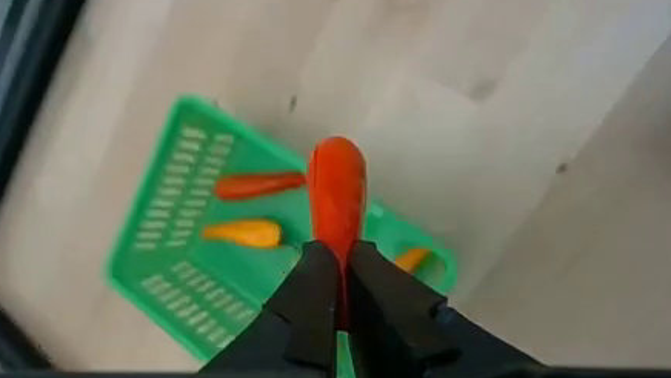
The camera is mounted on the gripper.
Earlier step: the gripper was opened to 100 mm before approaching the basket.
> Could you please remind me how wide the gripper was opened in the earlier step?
100 mm
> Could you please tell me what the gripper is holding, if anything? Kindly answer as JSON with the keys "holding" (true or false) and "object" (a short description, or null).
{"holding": true, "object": "long red-orange item with a rounded end"}
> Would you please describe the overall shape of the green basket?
Roughly rectangular, with rounded corners
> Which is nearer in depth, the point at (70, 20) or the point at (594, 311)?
the point at (594, 311)
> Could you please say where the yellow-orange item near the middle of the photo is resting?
In the green basket
